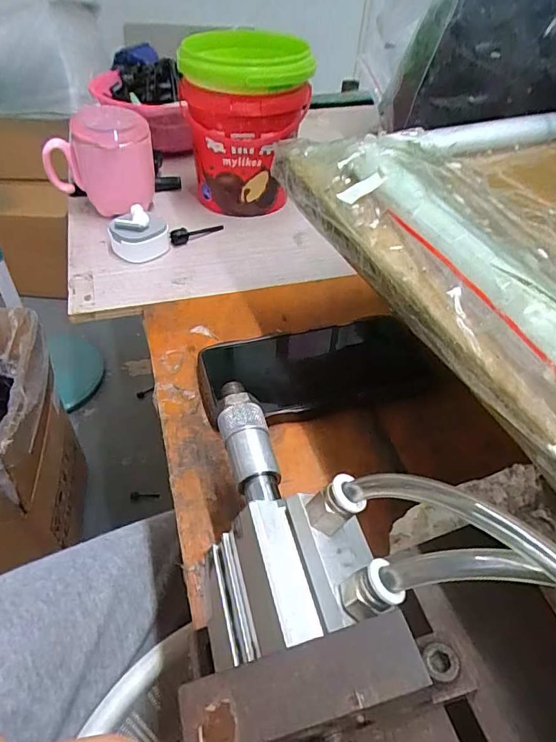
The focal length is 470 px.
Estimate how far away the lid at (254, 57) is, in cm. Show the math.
Edge pixels: (176, 61), (315, 61)
Actual size ~ 13.9 cm
Size in pixels = 315 - 176 = 139 px
Distance = focal length * actual size / size in pixels = 470 * 13.9 / 139 = 47.0 cm
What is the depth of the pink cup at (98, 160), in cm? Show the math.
Edge pixels: (103, 104), (103, 217)
Actual size ~ 12.3 cm
Size in pixels = 217 - 104 = 113 px
Distance = focal length * actual size / size in pixels = 470 * 12.3 / 113 = 51.2 cm
